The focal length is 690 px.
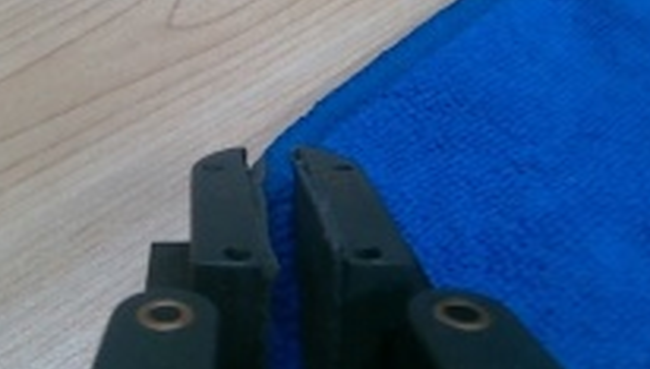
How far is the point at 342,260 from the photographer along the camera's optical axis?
0.077 meters

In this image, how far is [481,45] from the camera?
130 mm

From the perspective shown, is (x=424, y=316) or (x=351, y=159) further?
(x=351, y=159)

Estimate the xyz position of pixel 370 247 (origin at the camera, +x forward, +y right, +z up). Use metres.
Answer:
(0.080, 0.005, -0.007)

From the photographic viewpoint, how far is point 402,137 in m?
0.113

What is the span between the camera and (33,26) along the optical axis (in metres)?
0.126

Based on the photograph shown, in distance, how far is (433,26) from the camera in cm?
13.5

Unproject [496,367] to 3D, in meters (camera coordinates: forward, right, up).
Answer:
(0.067, 0.015, -0.017)

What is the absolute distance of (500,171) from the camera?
112 millimetres

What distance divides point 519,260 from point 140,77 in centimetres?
7.3

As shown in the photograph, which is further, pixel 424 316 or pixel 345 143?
pixel 345 143

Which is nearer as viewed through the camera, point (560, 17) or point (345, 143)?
point (345, 143)

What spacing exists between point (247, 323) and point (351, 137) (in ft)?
0.142

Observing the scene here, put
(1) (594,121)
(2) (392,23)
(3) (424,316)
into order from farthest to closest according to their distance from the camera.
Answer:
(2) (392,23) → (1) (594,121) → (3) (424,316)

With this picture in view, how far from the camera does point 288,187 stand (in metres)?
0.101

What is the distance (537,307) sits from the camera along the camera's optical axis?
0.334ft

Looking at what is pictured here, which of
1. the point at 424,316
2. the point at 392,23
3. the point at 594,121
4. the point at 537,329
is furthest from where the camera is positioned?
the point at 392,23

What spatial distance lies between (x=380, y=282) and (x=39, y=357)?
0.184 feet

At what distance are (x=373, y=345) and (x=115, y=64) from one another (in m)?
0.077

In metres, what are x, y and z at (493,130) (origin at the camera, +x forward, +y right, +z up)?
(0.117, 0.026, 0.009)

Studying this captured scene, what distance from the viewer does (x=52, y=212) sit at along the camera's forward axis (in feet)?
0.362

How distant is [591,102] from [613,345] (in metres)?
0.043

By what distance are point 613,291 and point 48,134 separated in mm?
93
